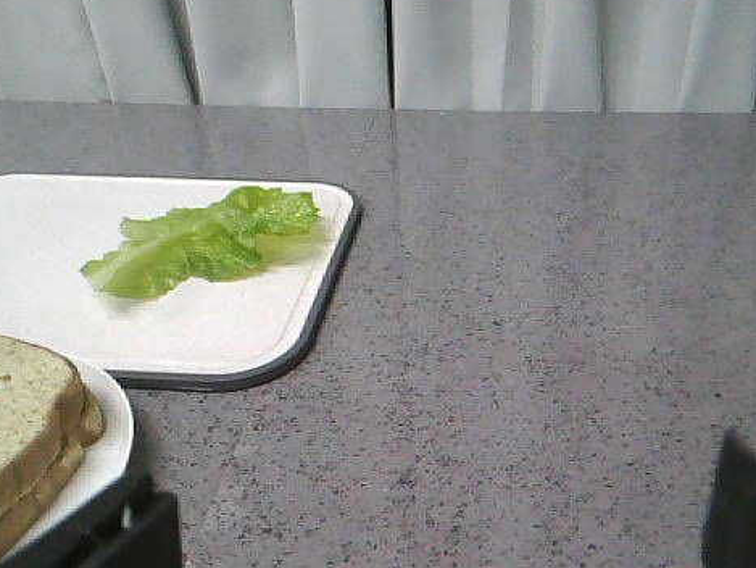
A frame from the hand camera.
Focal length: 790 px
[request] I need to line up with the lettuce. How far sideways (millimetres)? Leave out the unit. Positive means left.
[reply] +163
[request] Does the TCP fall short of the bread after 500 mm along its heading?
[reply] no
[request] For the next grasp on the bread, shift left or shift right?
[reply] left
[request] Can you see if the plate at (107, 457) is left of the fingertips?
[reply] yes
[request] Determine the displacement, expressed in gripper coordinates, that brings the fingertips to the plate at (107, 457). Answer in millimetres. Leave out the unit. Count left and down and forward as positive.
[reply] (+149, +123, +219)
